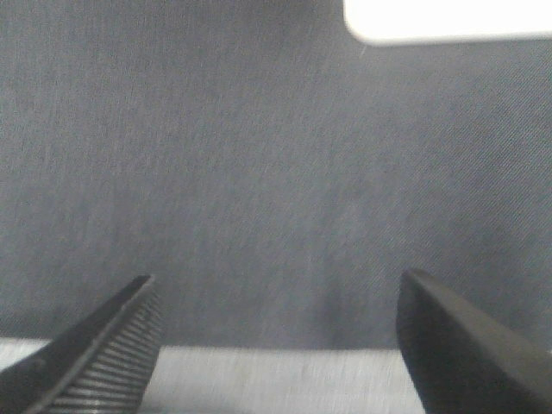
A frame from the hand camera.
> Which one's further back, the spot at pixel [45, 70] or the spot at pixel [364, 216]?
spot at pixel [45, 70]
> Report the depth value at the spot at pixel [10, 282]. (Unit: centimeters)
33.3
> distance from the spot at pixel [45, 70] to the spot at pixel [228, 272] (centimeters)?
25.6
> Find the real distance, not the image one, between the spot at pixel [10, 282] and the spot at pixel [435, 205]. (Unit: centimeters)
33.2
